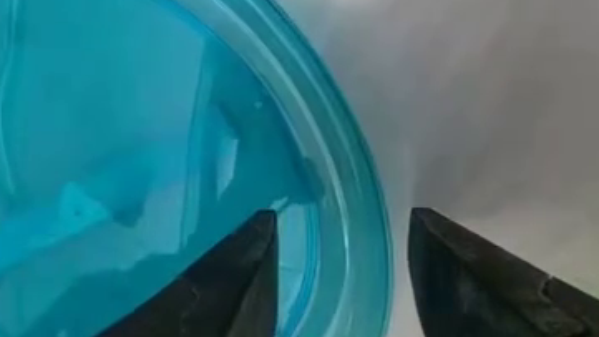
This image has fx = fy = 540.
To bring the fingertips to the blue plate seen at (62, 151), the gripper must move 3 in to the left, 0 in up and 1 in forward.
